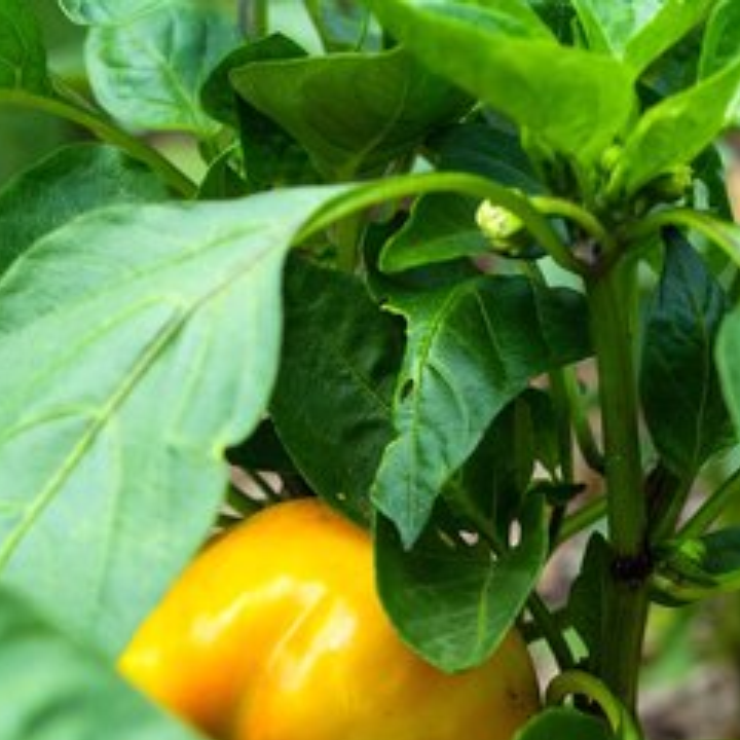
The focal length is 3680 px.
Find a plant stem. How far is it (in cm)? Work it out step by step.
Pixel: (621, 476)
Opposite edges: (615, 260), (633, 716)
Apparent size = sqrt((633 - 615)^2 + (716 - 260)^2) = 456 px
True size: about 8.1 cm
Distance = focal length * true size / apparent size = 3680 * 8.1 / 456 = 65.4 cm
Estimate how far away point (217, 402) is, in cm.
58.0
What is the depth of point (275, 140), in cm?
67.3
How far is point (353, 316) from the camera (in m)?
0.66
